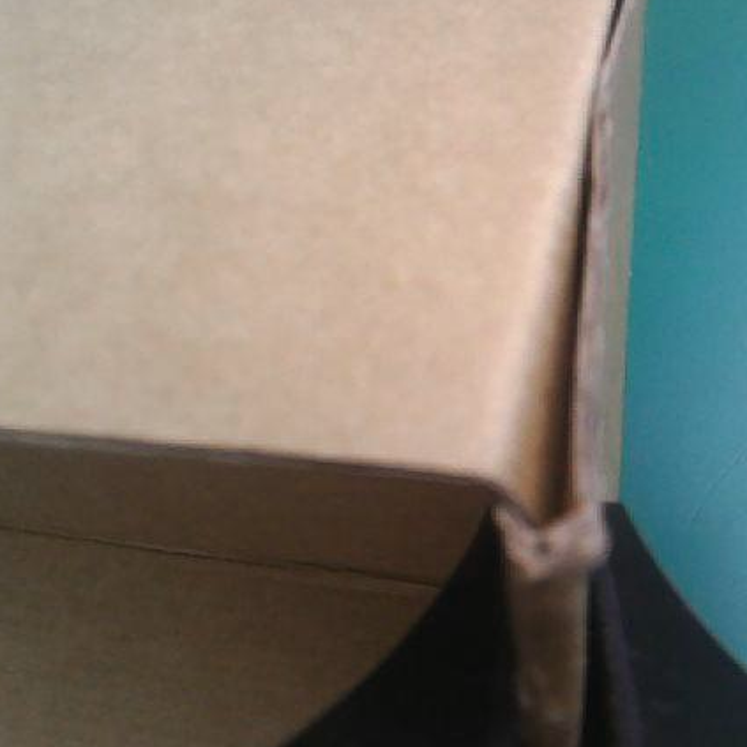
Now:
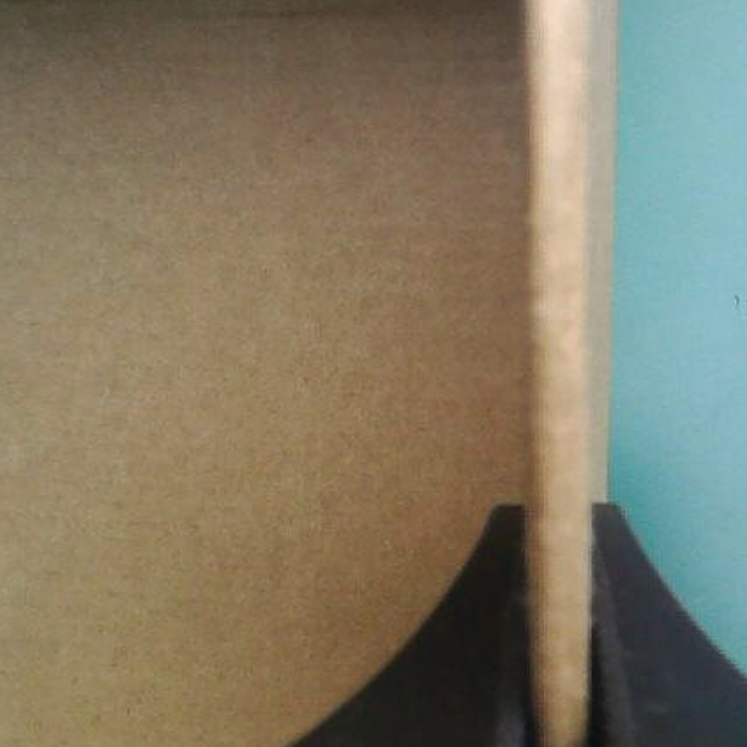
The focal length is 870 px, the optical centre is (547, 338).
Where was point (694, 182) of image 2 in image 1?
out of view
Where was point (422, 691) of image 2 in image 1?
on the gripper
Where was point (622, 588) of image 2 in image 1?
on the gripper
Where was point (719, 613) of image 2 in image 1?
out of view
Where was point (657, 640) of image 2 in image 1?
on the gripper
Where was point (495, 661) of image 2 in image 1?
on the gripper
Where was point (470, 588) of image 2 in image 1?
on the gripper
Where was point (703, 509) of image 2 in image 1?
out of view
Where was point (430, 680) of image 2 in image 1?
on the gripper
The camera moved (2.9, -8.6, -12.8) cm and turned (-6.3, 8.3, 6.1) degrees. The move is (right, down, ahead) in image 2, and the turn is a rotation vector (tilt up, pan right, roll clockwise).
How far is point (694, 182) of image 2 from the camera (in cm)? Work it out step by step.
Match in image 1: out of view, so can't triangulate
Depth ≈ 42.6 cm
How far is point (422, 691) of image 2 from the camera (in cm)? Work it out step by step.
Match in image 1: it moves with the camera, so can't triangulate
Depth ≈ 7.5 cm
